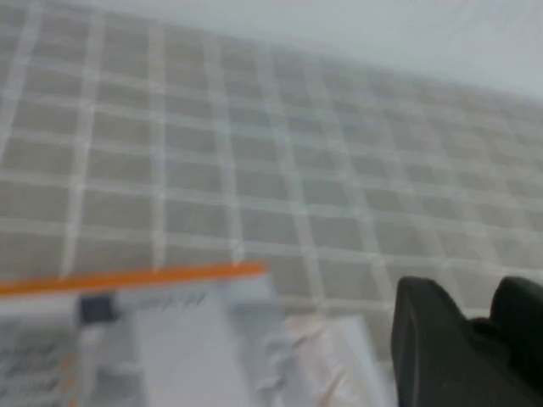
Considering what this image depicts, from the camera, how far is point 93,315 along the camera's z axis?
0.214m

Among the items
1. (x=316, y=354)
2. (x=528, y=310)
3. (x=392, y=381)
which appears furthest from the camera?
(x=392, y=381)

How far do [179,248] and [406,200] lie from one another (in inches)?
7.48

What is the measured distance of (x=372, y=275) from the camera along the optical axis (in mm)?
343

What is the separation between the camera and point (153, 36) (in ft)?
1.542

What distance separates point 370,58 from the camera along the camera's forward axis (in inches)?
20.97

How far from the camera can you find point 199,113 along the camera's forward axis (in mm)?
416

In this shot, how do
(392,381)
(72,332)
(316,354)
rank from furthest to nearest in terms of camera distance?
(392,381) > (316,354) > (72,332)

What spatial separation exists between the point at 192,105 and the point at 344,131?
0.442 ft

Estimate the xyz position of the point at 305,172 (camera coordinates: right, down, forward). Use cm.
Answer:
(3.0, -3.0, 40.0)

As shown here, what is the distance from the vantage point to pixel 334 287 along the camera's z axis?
328 millimetres

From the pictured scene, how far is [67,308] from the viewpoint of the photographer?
0.213 m

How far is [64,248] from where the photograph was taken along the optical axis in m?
0.296

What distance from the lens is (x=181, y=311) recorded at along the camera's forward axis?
225mm

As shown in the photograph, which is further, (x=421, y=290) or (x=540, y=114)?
(x=540, y=114)

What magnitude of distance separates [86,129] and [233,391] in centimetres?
23.6

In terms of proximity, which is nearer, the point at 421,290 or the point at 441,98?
the point at 421,290

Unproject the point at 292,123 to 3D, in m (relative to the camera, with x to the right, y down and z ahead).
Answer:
(0.022, -0.075, 0.440)

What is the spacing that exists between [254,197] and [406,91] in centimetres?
24.7

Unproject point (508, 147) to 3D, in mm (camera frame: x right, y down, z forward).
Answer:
(234, -61, 501)

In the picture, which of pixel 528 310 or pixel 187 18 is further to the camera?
pixel 187 18

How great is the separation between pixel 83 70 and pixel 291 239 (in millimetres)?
218
